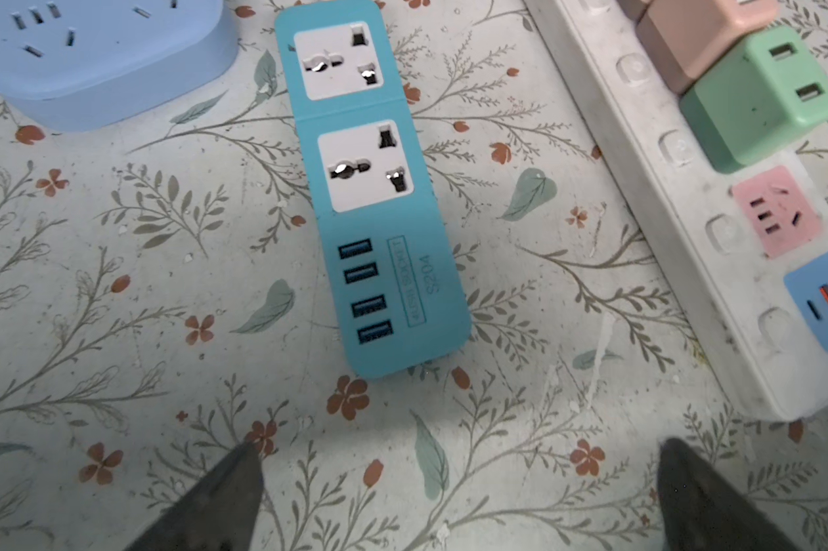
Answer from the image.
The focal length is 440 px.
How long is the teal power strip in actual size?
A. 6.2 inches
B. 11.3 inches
A
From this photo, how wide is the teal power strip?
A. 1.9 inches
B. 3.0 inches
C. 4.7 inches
A
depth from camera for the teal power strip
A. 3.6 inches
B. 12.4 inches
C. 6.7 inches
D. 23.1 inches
C
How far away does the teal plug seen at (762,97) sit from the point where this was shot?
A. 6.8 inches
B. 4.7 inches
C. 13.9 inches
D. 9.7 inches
A
